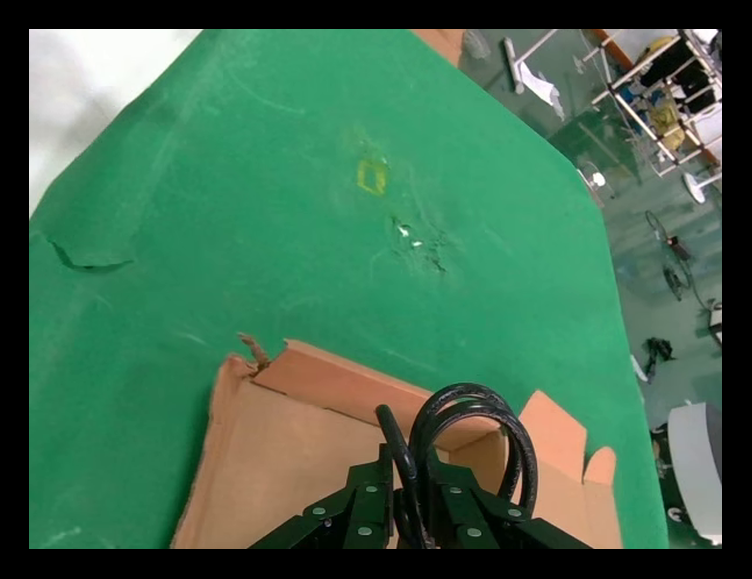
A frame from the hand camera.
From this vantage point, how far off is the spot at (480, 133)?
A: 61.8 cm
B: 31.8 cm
A
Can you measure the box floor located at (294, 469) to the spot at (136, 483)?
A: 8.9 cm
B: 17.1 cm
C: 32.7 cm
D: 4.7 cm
A
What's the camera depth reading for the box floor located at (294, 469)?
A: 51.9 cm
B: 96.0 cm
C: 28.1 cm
C
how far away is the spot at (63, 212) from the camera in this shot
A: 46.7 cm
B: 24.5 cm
B
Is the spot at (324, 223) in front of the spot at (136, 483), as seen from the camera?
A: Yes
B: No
B
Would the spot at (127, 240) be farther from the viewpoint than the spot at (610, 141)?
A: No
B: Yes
A
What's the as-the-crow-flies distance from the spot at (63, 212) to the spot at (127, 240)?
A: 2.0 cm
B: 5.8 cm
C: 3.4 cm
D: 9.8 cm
C
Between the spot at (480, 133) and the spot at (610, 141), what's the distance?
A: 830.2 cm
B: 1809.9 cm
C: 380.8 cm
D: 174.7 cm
C
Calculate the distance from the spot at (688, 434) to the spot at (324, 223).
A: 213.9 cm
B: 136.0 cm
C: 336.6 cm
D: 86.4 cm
A
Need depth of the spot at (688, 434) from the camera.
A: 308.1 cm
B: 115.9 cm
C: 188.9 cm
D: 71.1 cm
C
